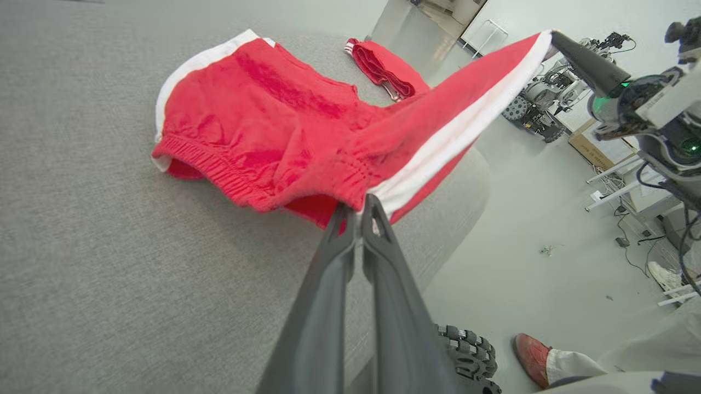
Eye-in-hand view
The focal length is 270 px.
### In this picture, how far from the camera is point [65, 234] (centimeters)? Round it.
16 centimeters or so.

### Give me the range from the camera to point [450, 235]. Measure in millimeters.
It's 361 millimeters away.

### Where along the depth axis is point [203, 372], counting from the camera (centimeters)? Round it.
About 16 centimeters.

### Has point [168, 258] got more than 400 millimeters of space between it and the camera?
No.

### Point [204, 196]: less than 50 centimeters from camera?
Yes.

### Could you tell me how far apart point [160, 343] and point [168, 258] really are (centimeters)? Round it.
Close to 5 centimeters.

